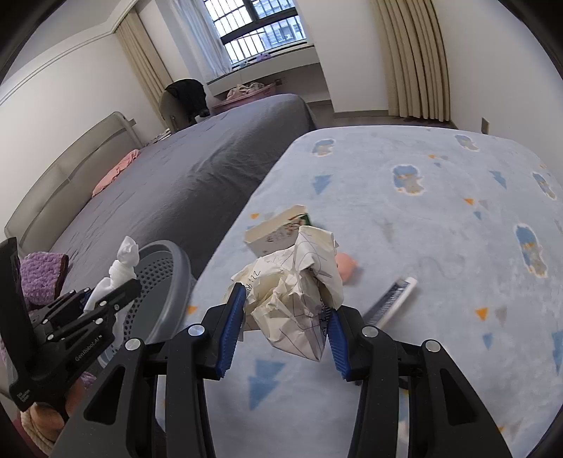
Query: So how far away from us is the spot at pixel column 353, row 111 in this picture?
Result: about 64.6 in
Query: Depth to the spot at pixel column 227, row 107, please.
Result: about 78.7 in
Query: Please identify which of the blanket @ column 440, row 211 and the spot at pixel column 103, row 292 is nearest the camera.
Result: the spot at pixel column 103, row 292
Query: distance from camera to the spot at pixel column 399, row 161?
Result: about 13.1 in
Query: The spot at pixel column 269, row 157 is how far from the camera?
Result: about 31.0 in
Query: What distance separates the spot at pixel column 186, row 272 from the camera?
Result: about 11.6 in
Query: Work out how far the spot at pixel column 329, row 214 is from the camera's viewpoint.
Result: about 11.8 in
